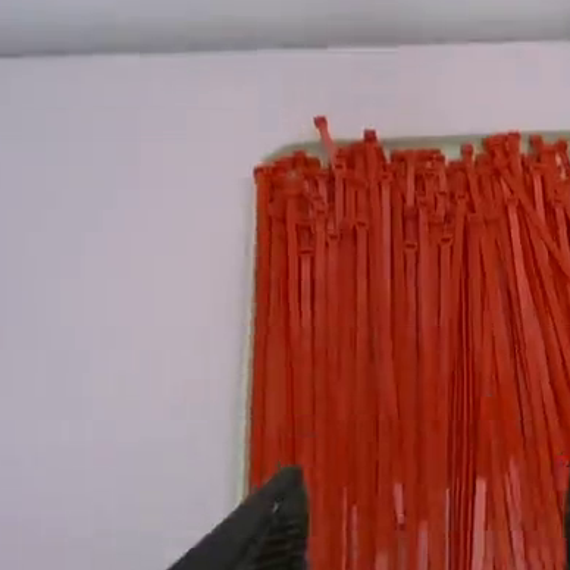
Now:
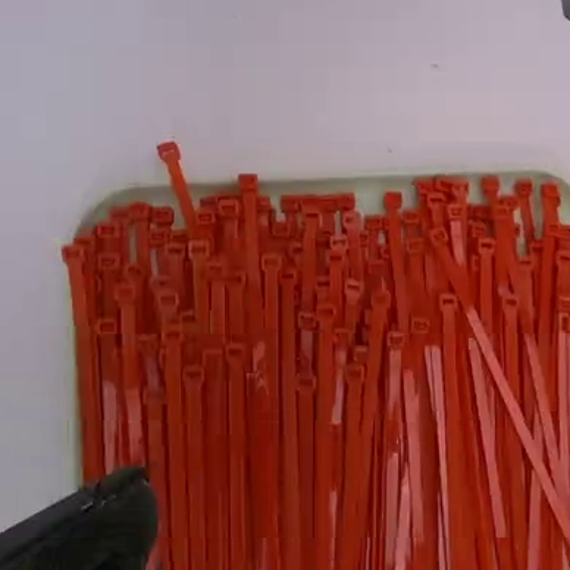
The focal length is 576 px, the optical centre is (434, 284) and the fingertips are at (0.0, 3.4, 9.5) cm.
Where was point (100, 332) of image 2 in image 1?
[272, 214]
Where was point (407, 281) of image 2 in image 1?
[480, 191]
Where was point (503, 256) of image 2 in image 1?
[549, 176]
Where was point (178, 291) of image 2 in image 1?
[323, 194]
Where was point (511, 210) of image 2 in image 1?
[554, 154]
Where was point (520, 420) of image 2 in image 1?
out of view
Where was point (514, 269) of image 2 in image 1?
[559, 183]
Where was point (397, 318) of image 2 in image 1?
[474, 208]
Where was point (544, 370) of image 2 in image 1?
out of view
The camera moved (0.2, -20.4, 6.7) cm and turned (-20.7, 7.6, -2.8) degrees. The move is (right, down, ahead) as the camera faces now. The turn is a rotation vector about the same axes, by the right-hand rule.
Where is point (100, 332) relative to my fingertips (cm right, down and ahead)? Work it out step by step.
In image 1: (272, 214)
Lens distortion: small
With the camera's turn undone = (272, 214) rotated by (20.7, -7.6, 2.8) degrees = (168, -40)
Parallax in y = -40 - 332 = -372 px
Pixels from centre = -40 - 284 = -324 px
Depth = (focal length * move down - pixels from centre * move ahead) / parallax = (576 * (-20.4) - (-324) * 6.7) / (-372) = (-11750.4 - (-2170.8)) / (-372) = -9579.6 / (-372) = 25.8 cm
Right of the camera ≈ -15.1 cm
Down from the camera ≈ 2.2 cm
Offset = (right, down, depth) - fingertips = (-15.1, 2.2, 25.8) - (0.0, 3.4, 9.5) = (-15.1, -1.2, 16.3) cm
Between the fingers? no
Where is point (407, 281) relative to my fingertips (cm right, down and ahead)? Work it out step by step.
In image 1: (480, 191)
Lens distortion: small
With the camera's turn undone = (480, 191) rotated by (20.7, -7.6, 2.8) degrees = (414, -46)
Parallax in y = -46 - 281 = -327 px
Pixels from centre = -46 - 284 = -330 px
Depth = (focal length * move down - pixels from centre * move ahead) / parallax = (576 * (-20.4) - (-330) * 6.7) / (-327) = (-11750.4 - (-2211)) / (-327) = -9539.4 / (-327) = 29.2 cm
Right of the camera = (x - centre x) * depth / focal length = (407 - 434) * 29.2 / 576 = -1.4 cm
Down from the camera = (y - centre y) * depth / focal length = (281 - 284) * 29.2 / 576 = -0.2 cm
Offset = (right, down, depth) - fingertips = (-1.4, -0.2, 29.2) - (0.0, 3.4, 9.5) = (-1.4, -3.6, 19.7) cm
Between the fingers? no
